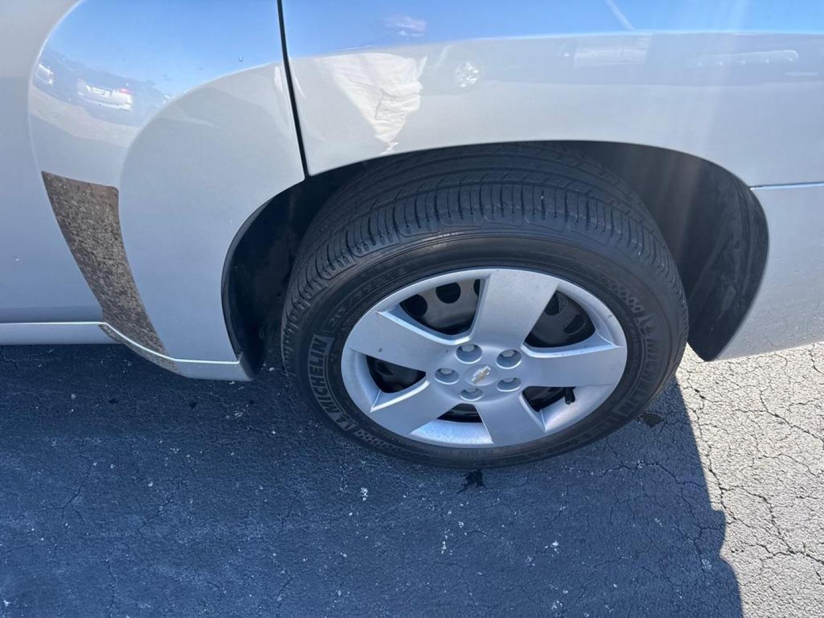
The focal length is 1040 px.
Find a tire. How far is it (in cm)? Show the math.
Location: (479, 236)
Endpoints: (292, 282), (674, 265)
Apparent span = sqrt((674 - 292)^2 + (282 - 265)^2) = 382 px
Physical span ≈ 54.1 cm
Depth = focal length * physical span / apparent span = 1040 * 54.1 / 382 = 147.3 cm
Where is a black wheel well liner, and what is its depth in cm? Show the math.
Location: (656, 175)
Endpoints: (228, 261), (763, 228)
Apparent span = sqrt((763 - 228)^2 + (261 - 228)^2) = 536 px
Physical span ≈ 83.5 cm
Depth = focal length * physical span / apparent span = 1040 * 83.5 / 536 = 162.0 cm
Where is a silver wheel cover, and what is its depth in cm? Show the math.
Location: (484, 361)
Endpoints: (344, 374), (625, 352)
Apparent span = sqrt((625 - 344)^2 + (374 - 352)^2) = 282 px
Physical span ≈ 44.0 cm
Depth = focal length * physical span / apparent span = 1040 * 44.0 / 282 = 162.3 cm
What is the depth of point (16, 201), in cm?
145.7
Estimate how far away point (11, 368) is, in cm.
197.5
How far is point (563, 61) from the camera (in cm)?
129.5
